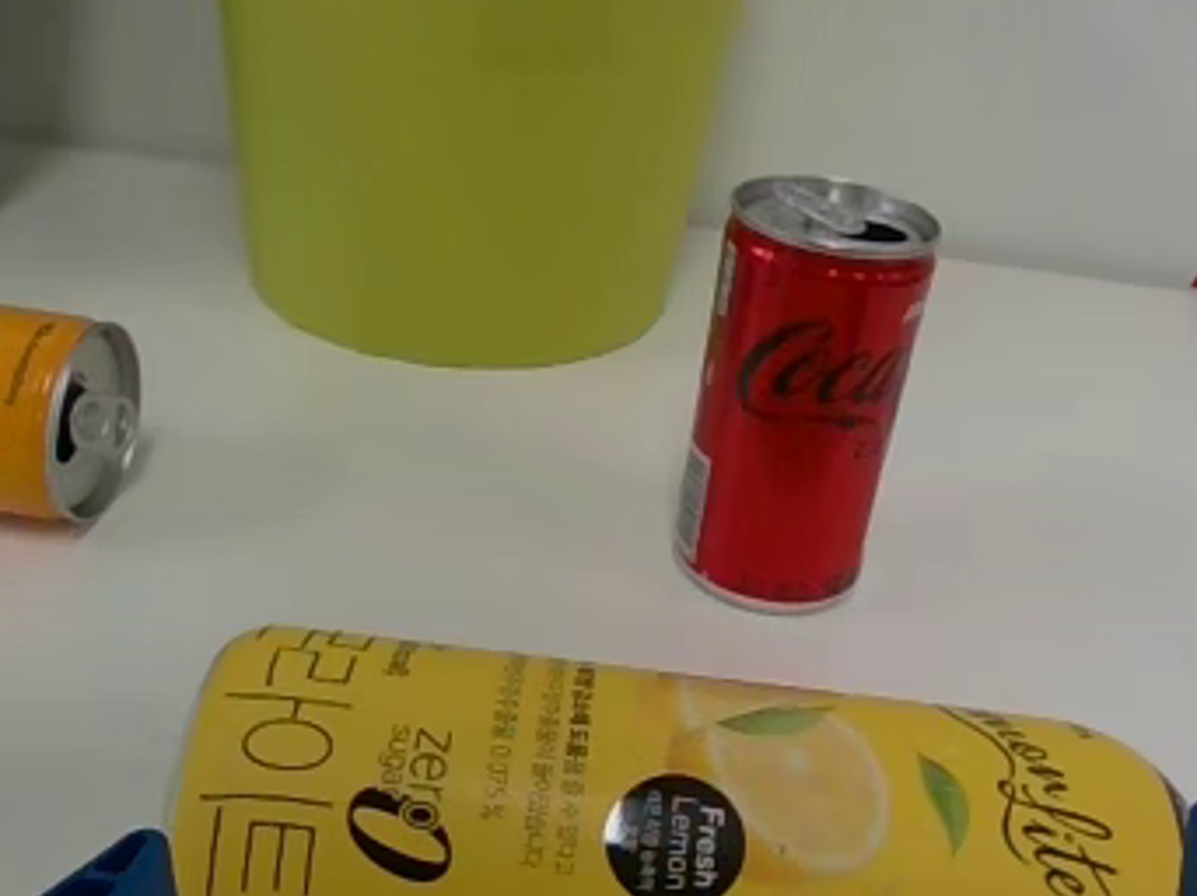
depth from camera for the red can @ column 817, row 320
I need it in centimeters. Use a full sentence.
The red can @ column 817, row 320 has a depth from the camera of 32.0 cm.
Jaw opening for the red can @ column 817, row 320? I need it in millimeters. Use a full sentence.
From the image, the width of the red can @ column 817, row 320 is estimated at 49 mm.
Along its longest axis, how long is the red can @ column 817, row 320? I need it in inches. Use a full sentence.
In real life, the red can @ column 817, row 320 is about 4.4 in long.
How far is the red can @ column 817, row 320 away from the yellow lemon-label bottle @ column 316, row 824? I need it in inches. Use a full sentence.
The real-world distance between the red can @ column 817, row 320 and the yellow lemon-label bottle @ column 316, row 824 is approximately 6.6 in.
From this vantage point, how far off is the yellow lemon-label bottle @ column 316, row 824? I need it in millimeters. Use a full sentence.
The yellow lemon-label bottle @ column 316, row 824 has a depth from the camera of 206 mm.
